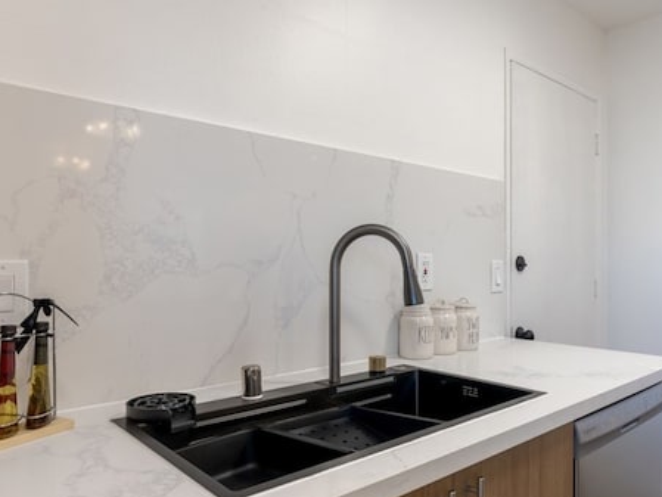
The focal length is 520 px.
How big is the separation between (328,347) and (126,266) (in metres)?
0.57

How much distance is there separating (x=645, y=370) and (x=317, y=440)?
0.95 m

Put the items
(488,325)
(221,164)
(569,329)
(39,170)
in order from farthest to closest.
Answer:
1. (569,329)
2. (488,325)
3. (221,164)
4. (39,170)

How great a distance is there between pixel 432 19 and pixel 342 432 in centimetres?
140

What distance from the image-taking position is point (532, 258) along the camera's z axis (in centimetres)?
218

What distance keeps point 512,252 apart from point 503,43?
2.81 feet

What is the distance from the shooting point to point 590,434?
3.62 ft

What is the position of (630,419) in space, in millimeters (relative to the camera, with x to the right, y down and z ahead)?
(757, 432, 1235)

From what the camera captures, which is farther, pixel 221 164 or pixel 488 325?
pixel 488 325

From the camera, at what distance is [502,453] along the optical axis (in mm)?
926

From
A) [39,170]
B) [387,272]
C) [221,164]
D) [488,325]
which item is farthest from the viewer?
[488,325]

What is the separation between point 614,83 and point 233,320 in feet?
8.27

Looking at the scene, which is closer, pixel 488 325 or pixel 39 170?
pixel 39 170

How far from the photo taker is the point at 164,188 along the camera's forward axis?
115 cm

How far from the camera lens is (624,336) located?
2598 mm

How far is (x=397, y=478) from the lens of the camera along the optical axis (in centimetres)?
72

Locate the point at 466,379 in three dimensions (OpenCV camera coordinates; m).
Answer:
(0.35, 0.33, 1.28)

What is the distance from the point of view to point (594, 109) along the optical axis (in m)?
2.60

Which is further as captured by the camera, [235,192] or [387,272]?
[387,272]

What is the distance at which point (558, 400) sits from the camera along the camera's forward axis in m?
1.08

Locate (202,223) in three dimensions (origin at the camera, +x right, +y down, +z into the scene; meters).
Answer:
(-0.29, -0.06, 1.20)

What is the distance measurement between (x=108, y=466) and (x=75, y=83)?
0.72m

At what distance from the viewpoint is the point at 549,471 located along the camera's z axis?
3.39 ft
